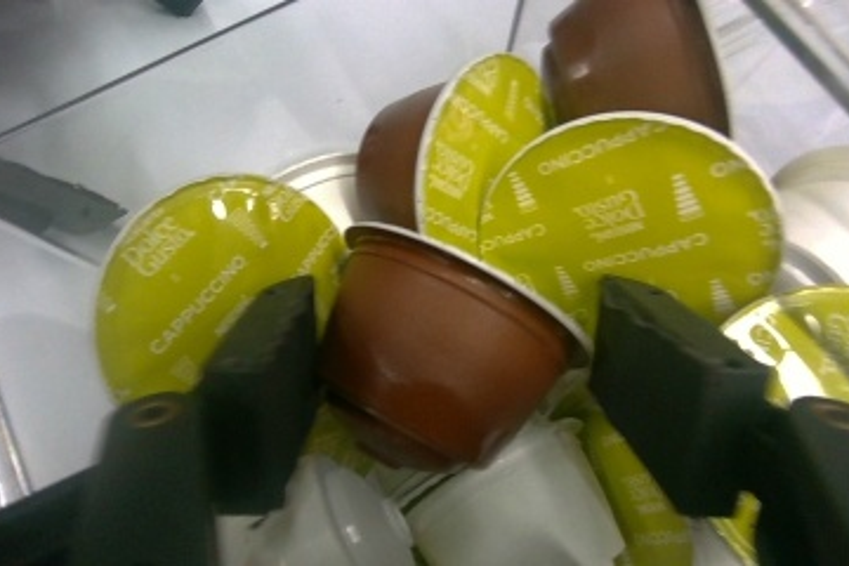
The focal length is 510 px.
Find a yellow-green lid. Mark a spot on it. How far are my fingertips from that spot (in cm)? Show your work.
Where the fingertips would meet: at (452, 322), depth: about 11.2 cm
Yellow-green lid: at (234, 234), depth: about 9.1 cm
Forward = object depth - fingertip depth = 9.1 - 11.2 = -2.1 cm
Right of the fingertips: about -4.0 cm
Down from the fingertips: about -1.7 cm
Distance = sqrt(forward^2 + right^2 + down^2) = sqrt((-2.1)^2 + (-4.0)^2 + (-1.7)^2) = 4.8 cm
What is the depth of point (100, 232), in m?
0.182
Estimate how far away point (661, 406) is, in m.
0.072
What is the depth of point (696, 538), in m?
0.102
